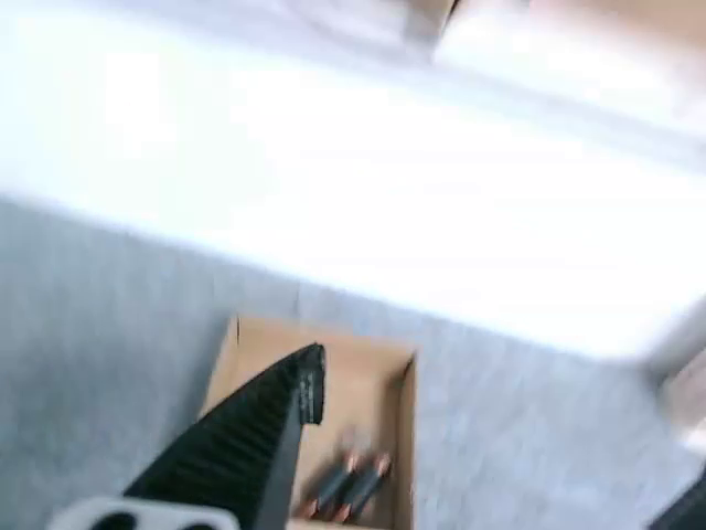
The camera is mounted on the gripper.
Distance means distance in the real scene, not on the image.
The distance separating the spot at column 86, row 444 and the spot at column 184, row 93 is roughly 279 mm.
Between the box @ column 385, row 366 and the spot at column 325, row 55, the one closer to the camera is the spot at column 325, row 55.
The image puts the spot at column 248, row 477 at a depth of 83 mm.
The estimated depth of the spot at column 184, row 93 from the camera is 401 mm.
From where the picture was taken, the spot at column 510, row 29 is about 328 mm away.
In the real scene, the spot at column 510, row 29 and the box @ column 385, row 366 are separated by 279 mm, point to point.
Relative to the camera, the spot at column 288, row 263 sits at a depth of 515 mm.
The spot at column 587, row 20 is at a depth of 319 mm.
